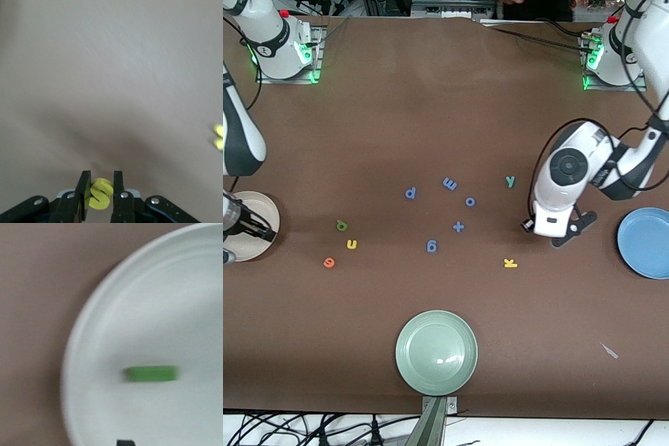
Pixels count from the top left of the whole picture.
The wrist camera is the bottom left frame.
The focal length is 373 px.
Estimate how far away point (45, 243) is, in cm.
23.2
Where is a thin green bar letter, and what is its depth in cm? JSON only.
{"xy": [152, 373], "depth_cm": 24.2}
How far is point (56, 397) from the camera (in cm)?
25.0
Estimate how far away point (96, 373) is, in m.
0.237
